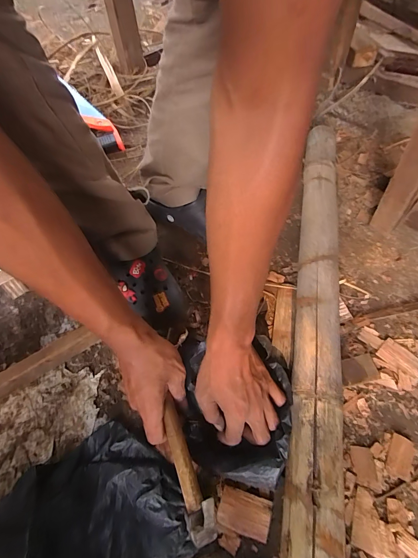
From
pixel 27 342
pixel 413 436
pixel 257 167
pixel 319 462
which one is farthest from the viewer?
pixel 27 342

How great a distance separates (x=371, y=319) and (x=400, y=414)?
0.445ft

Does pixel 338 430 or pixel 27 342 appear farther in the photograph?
pixel 27 342

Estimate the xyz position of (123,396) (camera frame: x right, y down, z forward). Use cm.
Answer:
(-12.1, 16.7, 43.4)

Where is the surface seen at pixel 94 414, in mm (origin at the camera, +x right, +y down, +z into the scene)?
(-157, 186, 420)

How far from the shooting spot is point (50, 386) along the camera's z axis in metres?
0.44

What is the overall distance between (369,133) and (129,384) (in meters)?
0.82

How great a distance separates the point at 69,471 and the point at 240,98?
0.43 metres

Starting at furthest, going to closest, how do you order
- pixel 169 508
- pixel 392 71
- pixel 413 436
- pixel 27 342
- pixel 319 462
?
pixel 392 71 > pixel 27 342 > pixel 413 436 > pixel 169 508 > pixel 319 462

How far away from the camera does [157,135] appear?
1.452 ft

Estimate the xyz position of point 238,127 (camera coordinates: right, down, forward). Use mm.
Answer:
(21, -105, 212)

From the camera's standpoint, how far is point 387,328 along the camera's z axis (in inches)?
18.63

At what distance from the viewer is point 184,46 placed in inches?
12.70

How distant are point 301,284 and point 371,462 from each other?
0.24 meters

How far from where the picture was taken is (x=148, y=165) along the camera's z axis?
51.4cm

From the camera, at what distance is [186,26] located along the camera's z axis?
315 mm

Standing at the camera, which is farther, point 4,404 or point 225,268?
point 4,404

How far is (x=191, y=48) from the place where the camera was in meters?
0.32

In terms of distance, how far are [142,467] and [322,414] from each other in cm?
22.5

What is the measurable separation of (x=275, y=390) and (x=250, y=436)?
6.6cm

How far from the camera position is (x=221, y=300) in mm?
308

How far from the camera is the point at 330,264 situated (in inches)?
18.49
